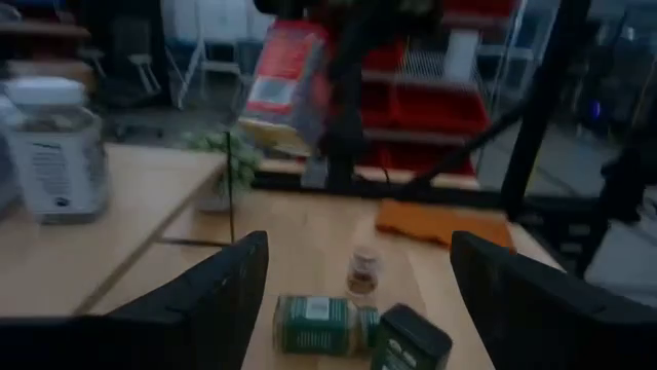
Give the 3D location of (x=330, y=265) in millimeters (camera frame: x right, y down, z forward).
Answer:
(-1, 112, 483)

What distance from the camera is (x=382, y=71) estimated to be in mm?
2024

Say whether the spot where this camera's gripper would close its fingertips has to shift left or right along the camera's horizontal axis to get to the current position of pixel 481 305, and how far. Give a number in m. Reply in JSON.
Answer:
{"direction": "right", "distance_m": 0.031}

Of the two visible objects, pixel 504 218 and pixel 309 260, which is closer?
pixel 309 260

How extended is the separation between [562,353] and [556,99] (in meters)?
0.662

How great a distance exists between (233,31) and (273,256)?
4.680m

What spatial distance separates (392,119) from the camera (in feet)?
6.582

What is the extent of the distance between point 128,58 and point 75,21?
0.697 meters

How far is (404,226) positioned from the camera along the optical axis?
0.586 m

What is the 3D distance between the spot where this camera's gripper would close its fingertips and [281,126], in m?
0.136

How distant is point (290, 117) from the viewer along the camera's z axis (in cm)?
22.4

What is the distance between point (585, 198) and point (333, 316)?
716mm

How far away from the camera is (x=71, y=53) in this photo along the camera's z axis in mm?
3275

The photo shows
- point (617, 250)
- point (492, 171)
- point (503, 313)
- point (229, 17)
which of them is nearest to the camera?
point (503, 313)

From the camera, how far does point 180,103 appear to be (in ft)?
14.099

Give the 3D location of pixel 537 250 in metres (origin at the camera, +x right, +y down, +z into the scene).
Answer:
(0.358, 0.107, 0.571)

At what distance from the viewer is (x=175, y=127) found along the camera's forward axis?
3610 millimetres

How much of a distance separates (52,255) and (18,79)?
0.400ft

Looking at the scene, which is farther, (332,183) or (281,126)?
(332,183)

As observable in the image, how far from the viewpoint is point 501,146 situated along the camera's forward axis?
340.8 cm

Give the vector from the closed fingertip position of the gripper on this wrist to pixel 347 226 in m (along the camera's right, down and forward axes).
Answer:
(0.019, 0.049, 0.479)

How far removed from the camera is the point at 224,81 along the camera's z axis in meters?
4.632

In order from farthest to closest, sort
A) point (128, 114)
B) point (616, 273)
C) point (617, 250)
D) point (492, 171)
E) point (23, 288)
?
point (128, 114) > point (492, 171) > point (617, 250) > point (616, 273) > point (23, 288)

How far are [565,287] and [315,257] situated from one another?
44.5 centimetres

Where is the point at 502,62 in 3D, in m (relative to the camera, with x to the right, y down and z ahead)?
(1.117, -0.820, 2.146)

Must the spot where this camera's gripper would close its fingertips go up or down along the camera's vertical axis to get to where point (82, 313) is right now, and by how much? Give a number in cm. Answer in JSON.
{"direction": "down", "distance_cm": 5.5}

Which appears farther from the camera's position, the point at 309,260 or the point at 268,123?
the point at 309,260
